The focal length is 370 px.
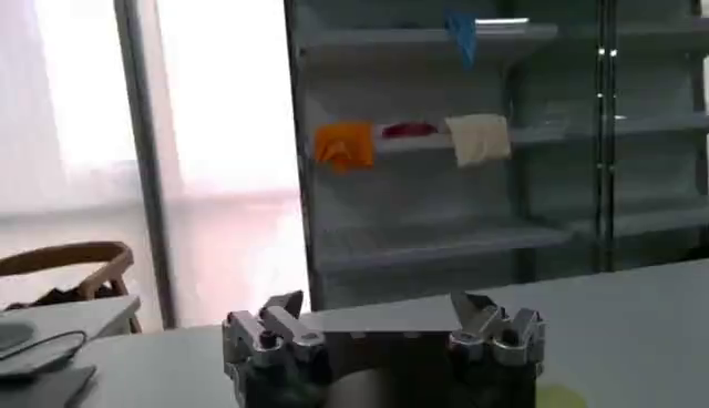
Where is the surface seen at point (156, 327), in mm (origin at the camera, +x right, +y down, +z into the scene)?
(-949, 567, 1731)

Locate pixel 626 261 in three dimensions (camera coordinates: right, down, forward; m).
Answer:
(1.284, 0.249, 1.718)

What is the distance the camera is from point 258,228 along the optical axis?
1.713 meters

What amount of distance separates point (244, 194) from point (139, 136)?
51.9 cm

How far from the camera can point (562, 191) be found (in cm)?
160.9

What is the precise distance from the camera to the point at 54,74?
5.131ft

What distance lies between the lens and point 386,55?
1.306 meters

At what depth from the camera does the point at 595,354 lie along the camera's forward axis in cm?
43.9

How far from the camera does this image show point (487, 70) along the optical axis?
156.0 cm

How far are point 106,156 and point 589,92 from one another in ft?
7.138

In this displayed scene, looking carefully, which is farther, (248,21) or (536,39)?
(248,21)

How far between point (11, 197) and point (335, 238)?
1.460 m

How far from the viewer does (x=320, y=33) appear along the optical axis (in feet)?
3.721

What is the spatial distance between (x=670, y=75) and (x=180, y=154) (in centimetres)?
229.7

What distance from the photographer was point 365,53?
4.169ft

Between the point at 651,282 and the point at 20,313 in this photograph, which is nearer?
the point at 651,282

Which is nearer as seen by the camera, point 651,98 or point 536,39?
point 536,39

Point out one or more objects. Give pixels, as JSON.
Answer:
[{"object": "shirt", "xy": [562, 398]}]
